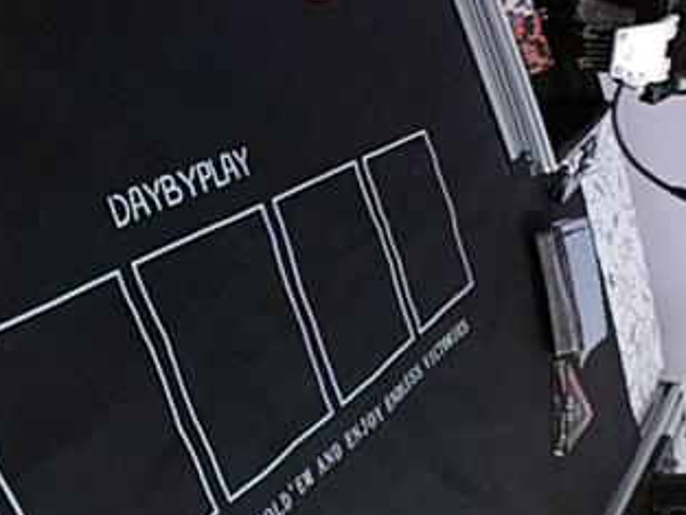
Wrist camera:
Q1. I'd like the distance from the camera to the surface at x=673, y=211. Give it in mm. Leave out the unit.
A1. 816

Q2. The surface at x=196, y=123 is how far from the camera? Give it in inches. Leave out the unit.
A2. 11.0

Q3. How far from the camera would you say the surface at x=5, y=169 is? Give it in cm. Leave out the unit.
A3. 21.1

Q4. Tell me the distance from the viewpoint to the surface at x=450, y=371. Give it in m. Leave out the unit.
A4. 0.403

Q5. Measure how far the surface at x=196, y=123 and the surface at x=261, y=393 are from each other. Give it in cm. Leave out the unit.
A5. 10.7

